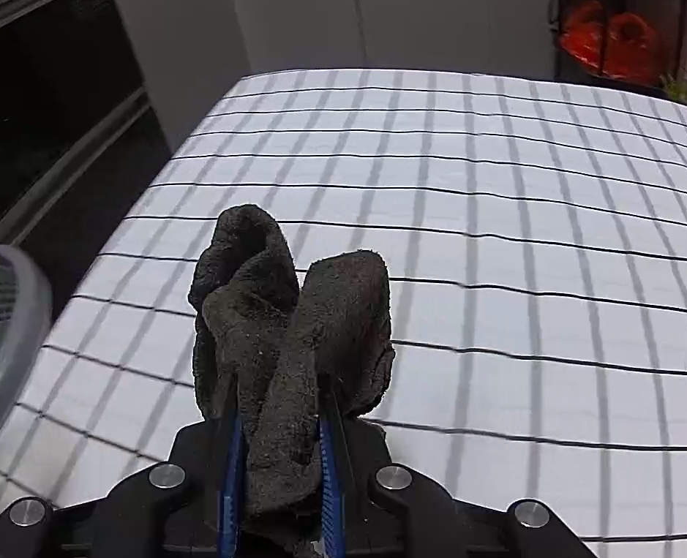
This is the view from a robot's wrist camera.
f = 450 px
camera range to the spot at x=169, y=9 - 0.819 m
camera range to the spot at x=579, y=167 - 0.345 m
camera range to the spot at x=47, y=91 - 0.548 m
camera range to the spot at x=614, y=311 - 0.239 m
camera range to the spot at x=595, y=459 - 0.182 m
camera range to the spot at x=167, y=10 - 0.809 m
